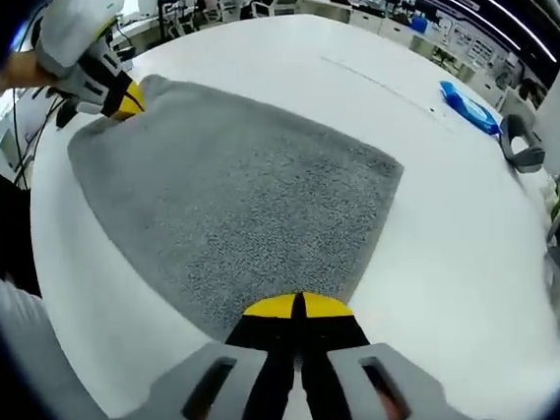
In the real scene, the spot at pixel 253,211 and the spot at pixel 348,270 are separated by 2.8 in, point to point.
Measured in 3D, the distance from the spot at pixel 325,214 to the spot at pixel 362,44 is 23.6 in.
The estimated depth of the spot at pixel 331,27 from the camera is 20.7 in.
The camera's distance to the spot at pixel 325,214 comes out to 5.4 in.
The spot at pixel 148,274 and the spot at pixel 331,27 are 34.1 in apart.
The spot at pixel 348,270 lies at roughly 4.9 in from the camera.
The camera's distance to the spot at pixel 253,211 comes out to 5.3 in.
